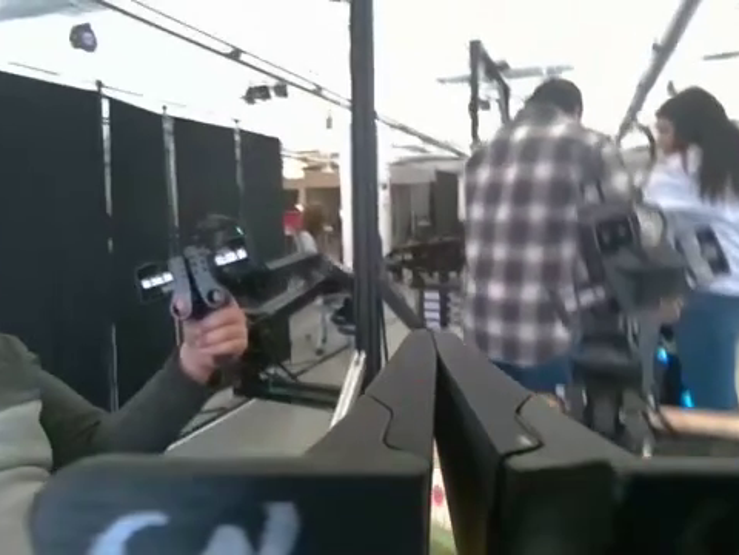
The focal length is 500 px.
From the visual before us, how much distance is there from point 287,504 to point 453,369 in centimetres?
5.3

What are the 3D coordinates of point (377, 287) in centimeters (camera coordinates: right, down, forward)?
(1.3, 1.4, 72.6)

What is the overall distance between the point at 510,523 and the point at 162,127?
249.8 cm

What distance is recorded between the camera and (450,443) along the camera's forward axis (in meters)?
0.09

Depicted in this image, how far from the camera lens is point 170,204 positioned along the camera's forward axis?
2.30 metres

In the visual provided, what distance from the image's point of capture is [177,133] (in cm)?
234.3

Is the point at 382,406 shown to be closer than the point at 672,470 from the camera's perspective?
No

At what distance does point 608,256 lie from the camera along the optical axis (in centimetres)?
51.1

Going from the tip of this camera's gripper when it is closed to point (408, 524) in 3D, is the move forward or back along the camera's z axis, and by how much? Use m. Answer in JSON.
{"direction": "back", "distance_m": 0.074}

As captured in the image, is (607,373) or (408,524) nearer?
(408,524)

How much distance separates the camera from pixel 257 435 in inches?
89.42

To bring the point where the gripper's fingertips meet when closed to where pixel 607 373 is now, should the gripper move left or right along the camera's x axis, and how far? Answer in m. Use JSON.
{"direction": "right", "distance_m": 0.283}

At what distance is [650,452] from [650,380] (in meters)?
0.09

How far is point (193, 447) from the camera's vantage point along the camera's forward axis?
219.6 cm

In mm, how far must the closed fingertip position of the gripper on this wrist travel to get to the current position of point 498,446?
47

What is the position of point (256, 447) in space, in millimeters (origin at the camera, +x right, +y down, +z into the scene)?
(-482, 728, 2164)

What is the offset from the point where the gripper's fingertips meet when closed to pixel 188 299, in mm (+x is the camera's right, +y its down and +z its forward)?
(-234, 10, 506)

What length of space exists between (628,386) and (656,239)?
0.690 ft

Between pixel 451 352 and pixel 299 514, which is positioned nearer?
pixel 299 514

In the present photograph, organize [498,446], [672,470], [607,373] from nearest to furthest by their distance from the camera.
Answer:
[672,470]
[498,446]
[607,373]

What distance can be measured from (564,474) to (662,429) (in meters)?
0.67

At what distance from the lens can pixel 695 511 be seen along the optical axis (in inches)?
1.34

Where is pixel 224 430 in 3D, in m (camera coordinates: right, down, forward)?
(-0.670, 0.708, 2.341)

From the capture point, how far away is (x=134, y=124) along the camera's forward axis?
2145 mm

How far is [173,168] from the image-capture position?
7.612 ft

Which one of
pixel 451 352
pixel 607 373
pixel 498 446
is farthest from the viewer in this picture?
pixel 607 373

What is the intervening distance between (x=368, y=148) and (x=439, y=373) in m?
0.65
